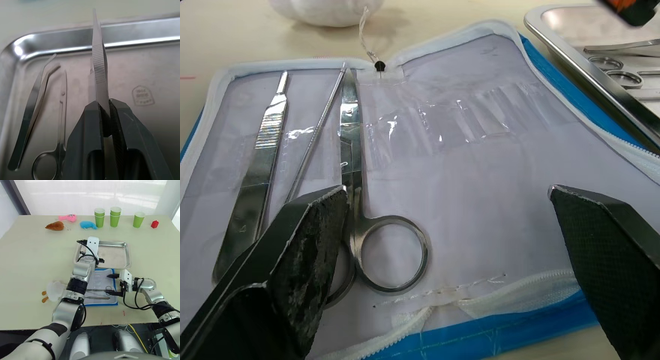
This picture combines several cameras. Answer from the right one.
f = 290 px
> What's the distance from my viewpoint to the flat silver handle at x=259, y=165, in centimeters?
about 11.2 centimeters
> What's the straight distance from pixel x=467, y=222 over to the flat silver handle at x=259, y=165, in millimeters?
about 81 millimeters
